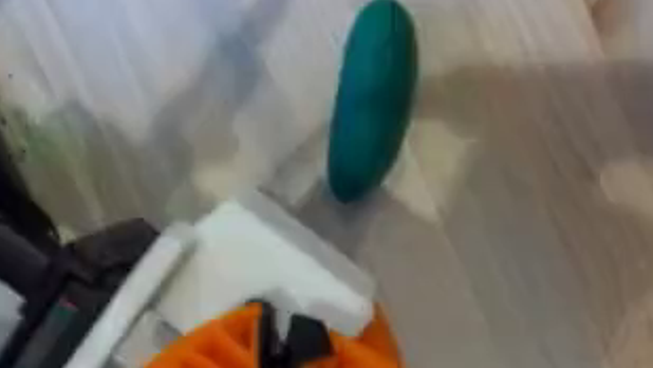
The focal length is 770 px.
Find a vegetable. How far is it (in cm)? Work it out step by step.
Position in the image: (375, 87)
Edge pixels: (334, 94), (411, 107)
Apparent size = sqrt((411 - 334)**2 + (107 - 94)**2) = 78 px
Real size ~ 3.5 cm
Distance from the camera = focal length * real size / apparent size = 770 * 3.5 / 78 = 34.6 cm
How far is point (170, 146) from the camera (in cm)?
39.5
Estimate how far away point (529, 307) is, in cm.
36.9
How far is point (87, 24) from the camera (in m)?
0.390
